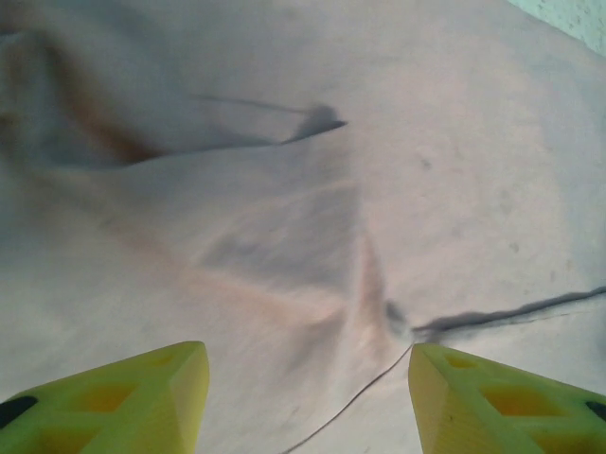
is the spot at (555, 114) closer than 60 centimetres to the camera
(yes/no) Yes
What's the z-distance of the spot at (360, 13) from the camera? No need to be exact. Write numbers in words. Nineteen centimetres
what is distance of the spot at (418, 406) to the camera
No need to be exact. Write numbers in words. Nine centimetres
